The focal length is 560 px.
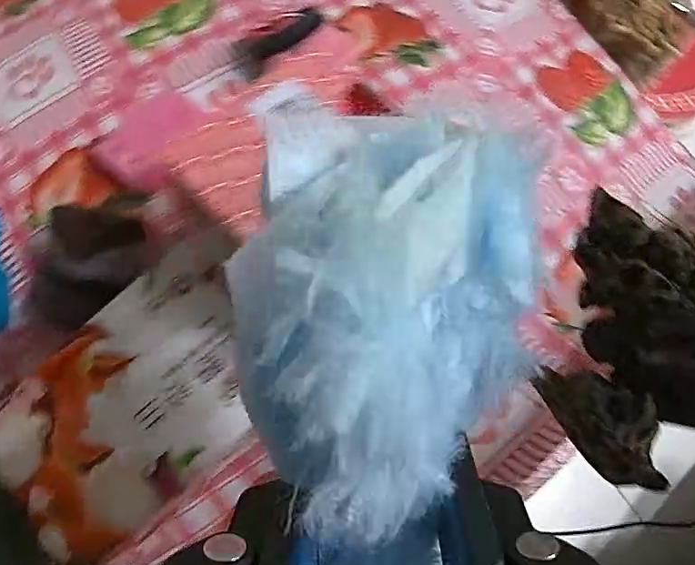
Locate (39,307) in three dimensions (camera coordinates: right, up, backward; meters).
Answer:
(-0.192, -0.014, -0.312)

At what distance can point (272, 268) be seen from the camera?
9.6 centimetres

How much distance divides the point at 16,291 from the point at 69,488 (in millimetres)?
153

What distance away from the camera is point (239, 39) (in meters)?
0.391

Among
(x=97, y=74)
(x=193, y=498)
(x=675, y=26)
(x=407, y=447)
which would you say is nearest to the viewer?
(x=407, y=447)

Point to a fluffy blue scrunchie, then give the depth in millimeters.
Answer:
[392, 297], 93 millimeters

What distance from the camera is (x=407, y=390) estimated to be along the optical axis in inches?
3.65

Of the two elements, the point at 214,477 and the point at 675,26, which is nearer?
the point at 214,477

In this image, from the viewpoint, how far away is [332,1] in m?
0.412

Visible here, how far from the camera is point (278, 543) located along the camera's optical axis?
8.1 centimetres

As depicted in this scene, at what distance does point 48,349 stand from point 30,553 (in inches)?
4.81

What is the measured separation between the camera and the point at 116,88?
368 millimetres

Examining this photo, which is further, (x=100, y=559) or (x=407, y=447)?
(x=100, y=559)

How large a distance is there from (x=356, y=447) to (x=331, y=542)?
0.065 feet

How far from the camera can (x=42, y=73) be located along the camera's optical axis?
0.368 metres

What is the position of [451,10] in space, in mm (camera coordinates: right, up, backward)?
(83, 226, -421)

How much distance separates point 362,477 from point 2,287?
0.993 feet

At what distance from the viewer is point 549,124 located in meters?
0.390
